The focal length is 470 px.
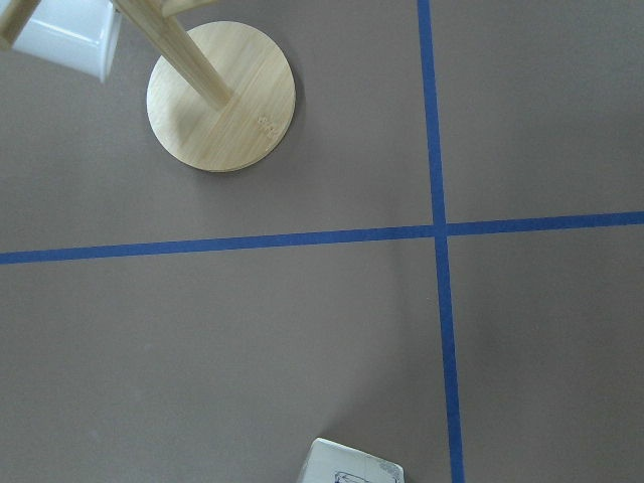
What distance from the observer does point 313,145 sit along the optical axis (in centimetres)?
39.3

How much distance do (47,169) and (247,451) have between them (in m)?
0.301

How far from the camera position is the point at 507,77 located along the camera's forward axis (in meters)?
0.379

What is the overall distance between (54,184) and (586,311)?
45.8 cm

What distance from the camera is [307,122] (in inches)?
15.53

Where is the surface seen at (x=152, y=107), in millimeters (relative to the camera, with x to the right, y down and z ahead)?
(-144, -116, 397)

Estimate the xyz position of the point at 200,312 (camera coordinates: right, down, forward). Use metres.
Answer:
(-0.103, 0.058, 0.395)

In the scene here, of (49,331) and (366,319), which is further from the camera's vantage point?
(49,331)

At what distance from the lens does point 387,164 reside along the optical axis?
38.6 centimetres

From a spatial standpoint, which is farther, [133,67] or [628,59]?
[133,67]

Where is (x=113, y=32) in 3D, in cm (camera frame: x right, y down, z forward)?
(-12.5, -12.6, 27.9)

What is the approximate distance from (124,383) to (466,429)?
0.285 meters

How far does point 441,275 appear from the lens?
377 millimetres

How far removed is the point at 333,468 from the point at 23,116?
0.400 metres

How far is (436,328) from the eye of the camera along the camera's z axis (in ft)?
1.231

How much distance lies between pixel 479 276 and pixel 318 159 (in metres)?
0.162

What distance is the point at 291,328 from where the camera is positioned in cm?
38.7

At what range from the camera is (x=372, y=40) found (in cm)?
39.2

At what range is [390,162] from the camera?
385 millimetres

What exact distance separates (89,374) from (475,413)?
0.324 meters

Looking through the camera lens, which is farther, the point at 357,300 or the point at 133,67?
the point at 133,67
